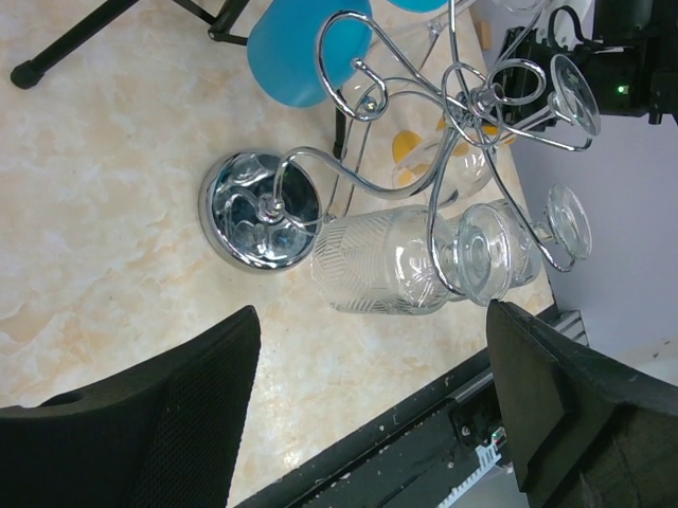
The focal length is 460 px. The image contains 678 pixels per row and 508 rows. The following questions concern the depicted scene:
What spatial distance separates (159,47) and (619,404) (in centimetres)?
56.5

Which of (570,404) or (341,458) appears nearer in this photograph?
(570,404)

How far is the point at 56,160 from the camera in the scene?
0.45m

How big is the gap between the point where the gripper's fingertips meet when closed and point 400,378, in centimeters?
50.6

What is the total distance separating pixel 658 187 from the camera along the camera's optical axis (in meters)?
0.72

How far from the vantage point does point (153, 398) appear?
0.08 meters

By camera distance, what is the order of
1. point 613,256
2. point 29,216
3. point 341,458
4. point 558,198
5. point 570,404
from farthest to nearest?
point 613,256 > point 341,458 > point 29,216 > point 558,198 > point 570,404

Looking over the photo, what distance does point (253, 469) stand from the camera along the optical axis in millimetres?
501

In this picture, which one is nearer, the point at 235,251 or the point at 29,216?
the point at 29,216

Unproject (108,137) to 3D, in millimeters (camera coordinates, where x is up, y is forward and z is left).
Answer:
(116, 474, 228)

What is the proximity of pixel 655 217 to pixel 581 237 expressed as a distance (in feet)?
1.85

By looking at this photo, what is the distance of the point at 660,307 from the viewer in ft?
2.49

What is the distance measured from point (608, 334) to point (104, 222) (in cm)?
87.3

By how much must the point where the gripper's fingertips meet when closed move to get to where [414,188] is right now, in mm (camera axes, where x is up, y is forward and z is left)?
(69, 200, -45)

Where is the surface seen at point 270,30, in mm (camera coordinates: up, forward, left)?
(162, 334, 49)

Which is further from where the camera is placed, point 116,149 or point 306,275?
point 306,275

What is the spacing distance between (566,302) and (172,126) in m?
0.80

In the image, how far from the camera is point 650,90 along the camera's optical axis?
0.35 metres

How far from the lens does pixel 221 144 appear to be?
0.54 m

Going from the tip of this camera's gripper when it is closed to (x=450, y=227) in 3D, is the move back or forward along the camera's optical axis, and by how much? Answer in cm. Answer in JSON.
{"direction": "forward", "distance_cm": 8.9}

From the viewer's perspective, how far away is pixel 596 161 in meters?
0.79

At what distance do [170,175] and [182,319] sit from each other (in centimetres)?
15.2

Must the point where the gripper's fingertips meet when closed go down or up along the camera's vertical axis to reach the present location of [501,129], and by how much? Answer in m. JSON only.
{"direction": "up", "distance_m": 0.104}

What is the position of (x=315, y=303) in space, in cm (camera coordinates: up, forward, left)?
(-6.1, 57.2, 2.8)

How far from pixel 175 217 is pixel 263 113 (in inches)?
6.79

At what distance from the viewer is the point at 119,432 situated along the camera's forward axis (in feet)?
0.23

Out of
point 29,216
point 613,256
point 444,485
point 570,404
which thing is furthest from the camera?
point 613,256
